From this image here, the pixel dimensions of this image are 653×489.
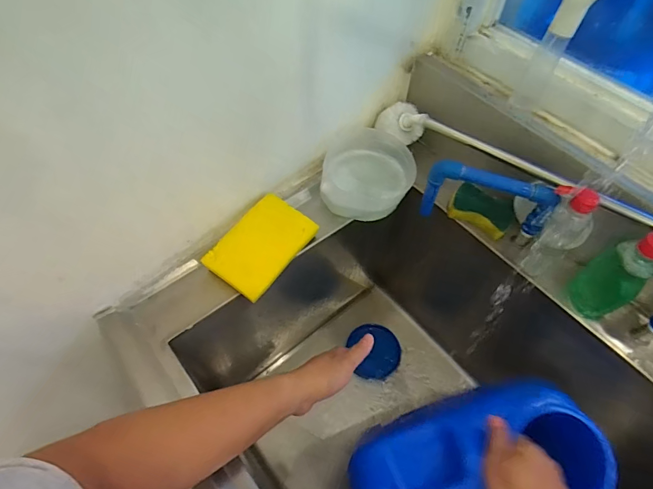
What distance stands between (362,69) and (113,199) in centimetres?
40.7

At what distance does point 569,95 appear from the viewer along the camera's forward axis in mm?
584

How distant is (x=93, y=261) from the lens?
0.447m

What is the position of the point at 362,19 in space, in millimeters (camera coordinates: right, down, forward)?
(51, -315, 539)

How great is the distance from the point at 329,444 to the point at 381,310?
0.343 m

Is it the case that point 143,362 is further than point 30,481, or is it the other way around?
point 143,362

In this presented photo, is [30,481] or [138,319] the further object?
[138,319]

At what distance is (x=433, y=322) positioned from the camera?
921 mm

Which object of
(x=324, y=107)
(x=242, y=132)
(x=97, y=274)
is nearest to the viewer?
(x=97, y=274)

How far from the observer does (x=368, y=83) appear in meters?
0.634

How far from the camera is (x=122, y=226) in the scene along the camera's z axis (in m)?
0.452

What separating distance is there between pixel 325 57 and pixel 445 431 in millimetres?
524

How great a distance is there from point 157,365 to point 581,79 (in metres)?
0.721

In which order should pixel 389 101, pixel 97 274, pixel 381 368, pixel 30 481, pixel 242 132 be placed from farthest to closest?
pixel 381 368 > pixel 389 101 > pixel 242 132 > pixel 97 274 > pixel 30 481

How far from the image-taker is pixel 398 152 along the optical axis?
2.077 feet

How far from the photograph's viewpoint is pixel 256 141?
537 millimetres

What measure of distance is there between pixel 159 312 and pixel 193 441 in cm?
23.4

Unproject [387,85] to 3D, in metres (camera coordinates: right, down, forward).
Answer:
(0.107, -0.280, 0.673)

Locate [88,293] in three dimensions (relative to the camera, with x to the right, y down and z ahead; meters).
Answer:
(-0.287, 0.059, 0.469)

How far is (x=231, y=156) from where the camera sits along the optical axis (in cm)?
52.3

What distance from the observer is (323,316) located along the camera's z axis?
0.944 meters

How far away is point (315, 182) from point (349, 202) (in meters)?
0.088

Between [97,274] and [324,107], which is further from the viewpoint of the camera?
[324,107]
